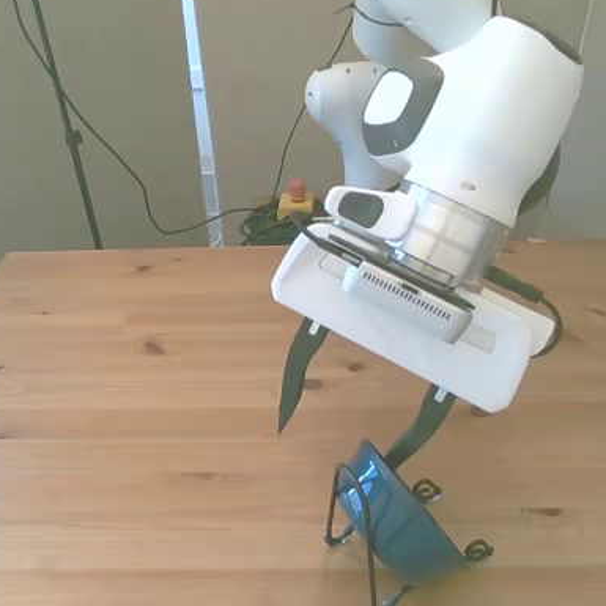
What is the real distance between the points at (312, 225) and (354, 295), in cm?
6.1
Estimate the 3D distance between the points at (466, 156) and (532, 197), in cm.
14.1
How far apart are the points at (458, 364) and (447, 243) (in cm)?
9.2
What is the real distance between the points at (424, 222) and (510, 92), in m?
0.098
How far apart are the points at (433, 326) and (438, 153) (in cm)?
12.4
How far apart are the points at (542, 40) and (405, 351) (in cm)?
22.8
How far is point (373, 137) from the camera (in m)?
0.485
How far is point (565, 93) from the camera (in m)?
0.404
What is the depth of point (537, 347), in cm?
44.5
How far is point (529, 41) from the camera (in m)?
0.400
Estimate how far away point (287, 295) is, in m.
0.481
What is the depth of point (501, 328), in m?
0.438
